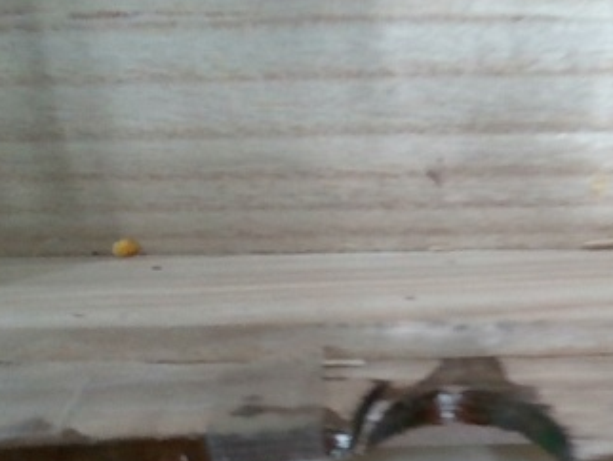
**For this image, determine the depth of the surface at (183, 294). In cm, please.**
19.4 cm

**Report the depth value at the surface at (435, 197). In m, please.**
0.209 m

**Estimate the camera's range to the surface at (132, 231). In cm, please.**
22.0 cm

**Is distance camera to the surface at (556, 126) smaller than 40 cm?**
yes

